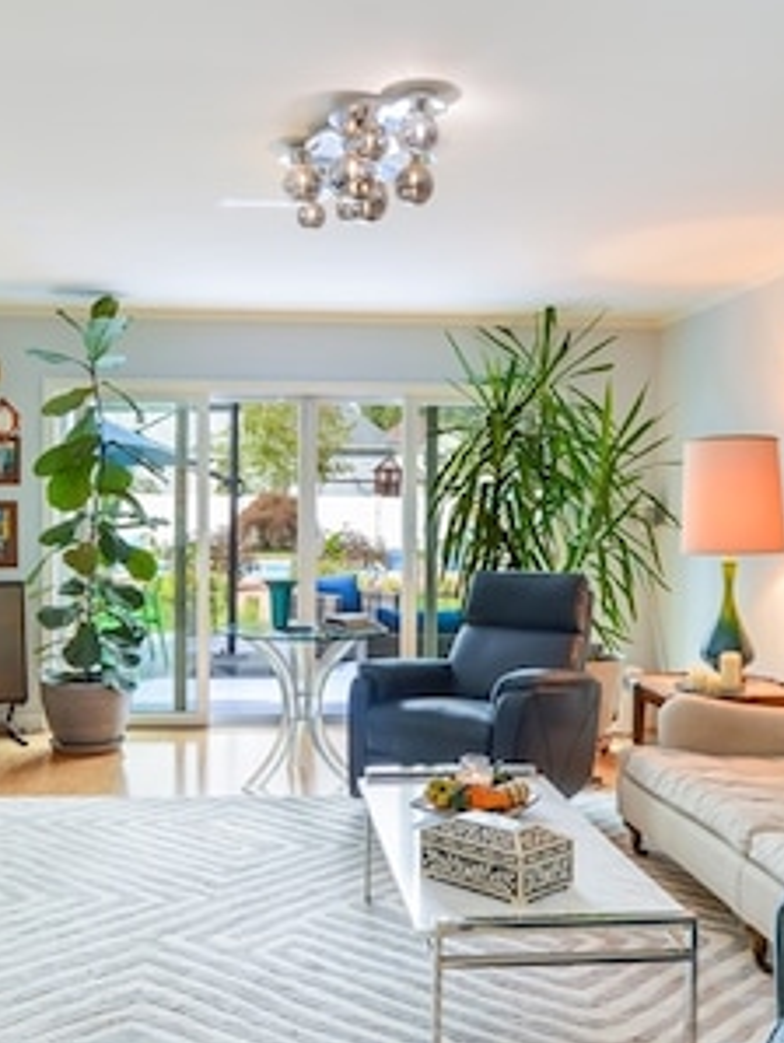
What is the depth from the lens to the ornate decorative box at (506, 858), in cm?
240.4
